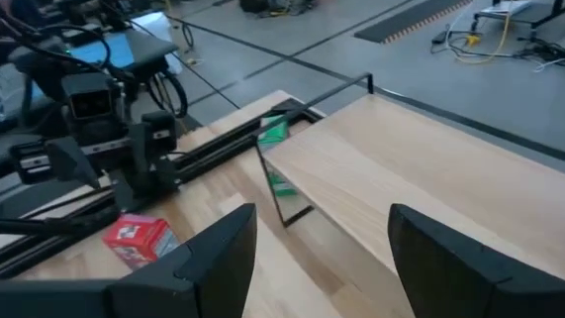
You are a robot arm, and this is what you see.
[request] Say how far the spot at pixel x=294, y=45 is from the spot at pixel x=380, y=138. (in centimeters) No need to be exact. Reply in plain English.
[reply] In the real scene, the spot at pixel x=294, y=45 and the spot at pixel x=380, y=138 are separated by 356cm, point to point.
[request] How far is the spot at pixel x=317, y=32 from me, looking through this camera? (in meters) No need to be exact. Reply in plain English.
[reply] The estimated depth of the spot at pixel x=317, y=32 from the camera is 3.89m.
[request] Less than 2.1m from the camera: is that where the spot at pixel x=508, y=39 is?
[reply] No
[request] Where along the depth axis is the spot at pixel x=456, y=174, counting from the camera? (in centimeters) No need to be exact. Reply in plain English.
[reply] The spot at pixel x=456, y=174 appears at a camera distance of 32cm.
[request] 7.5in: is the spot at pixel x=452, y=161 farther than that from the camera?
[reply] Yes
